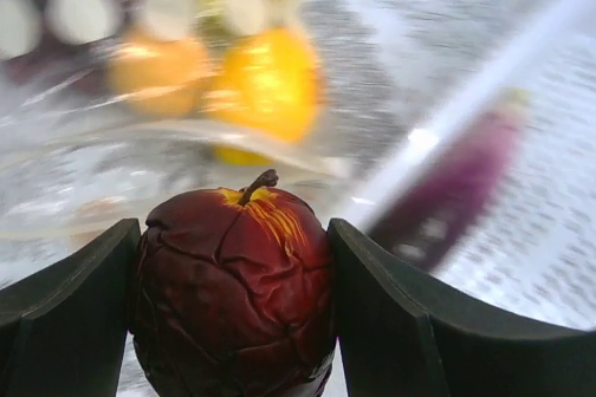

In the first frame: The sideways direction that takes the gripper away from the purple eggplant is left.
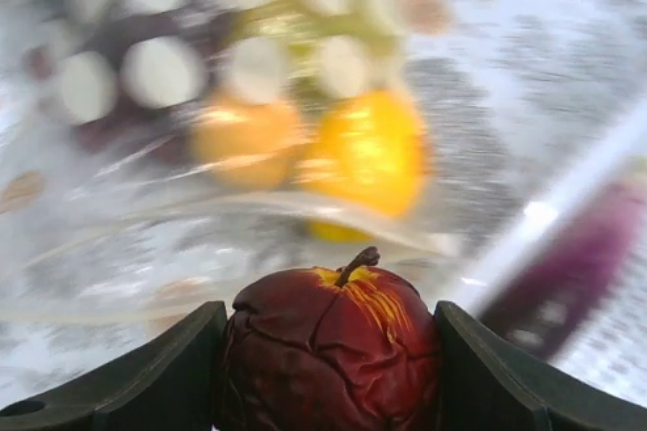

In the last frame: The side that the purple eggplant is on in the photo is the right.
